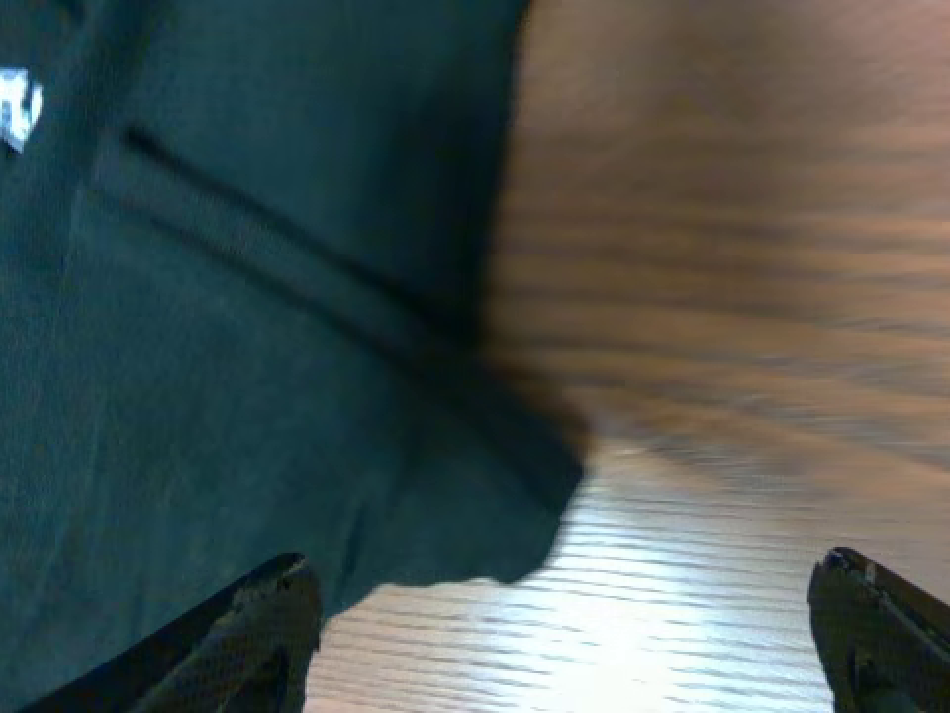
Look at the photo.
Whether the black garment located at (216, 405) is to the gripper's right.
no

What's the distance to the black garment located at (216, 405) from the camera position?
It's roughly 17.5 centimetres from the lens.

